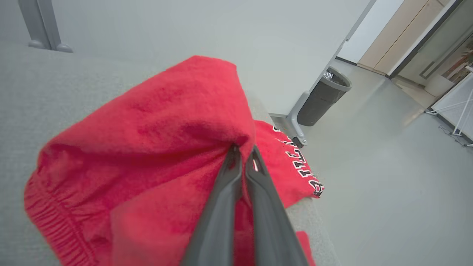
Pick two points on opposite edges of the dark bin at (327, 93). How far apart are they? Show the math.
True size: about 35.7 cm
Edge pixels: (305, 125), (342, 74)
Size in the image = sqrt((342 - 305)^2 + (125 - 74)^2) = 63 px
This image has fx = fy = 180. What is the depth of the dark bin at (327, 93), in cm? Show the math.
Depth = focal length * true size / size in the image = 180 * 35.7 / 63 = 102.0 cm
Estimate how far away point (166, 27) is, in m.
0.558
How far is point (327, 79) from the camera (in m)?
0.913
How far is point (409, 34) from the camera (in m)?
2.687
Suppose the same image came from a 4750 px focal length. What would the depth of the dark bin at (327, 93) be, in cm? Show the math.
Depth = focal length * true size / size in the image = 4750 * 35.7 / 63 = 2691.7 cm
